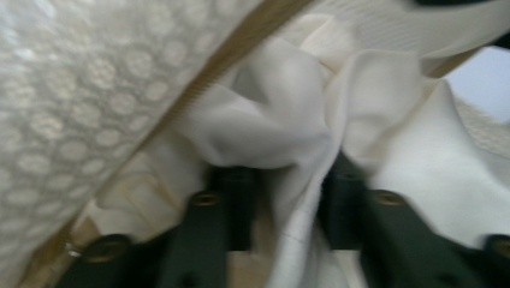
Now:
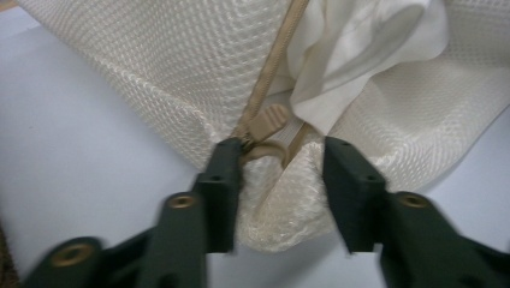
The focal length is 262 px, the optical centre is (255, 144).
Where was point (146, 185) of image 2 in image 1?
out of view
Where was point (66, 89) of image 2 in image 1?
out of view
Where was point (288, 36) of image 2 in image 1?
moved
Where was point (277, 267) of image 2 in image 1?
out of view
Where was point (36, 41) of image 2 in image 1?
out of view
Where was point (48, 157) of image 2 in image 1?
out of view
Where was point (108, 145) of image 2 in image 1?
out of view
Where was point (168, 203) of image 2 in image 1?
on the gripper
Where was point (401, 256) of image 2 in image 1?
on the gripper
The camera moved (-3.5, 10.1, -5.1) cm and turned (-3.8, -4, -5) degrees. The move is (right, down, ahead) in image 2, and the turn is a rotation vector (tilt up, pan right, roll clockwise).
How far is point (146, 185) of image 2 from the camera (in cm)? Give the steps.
Same point in image 1: out of view, so can't triangulate
Estimated depth ≈ 14.7 cm
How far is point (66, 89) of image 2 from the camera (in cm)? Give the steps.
Same point in image 1: out of view, so can't triangulate
Estimated depth ≈ 19.9 cm
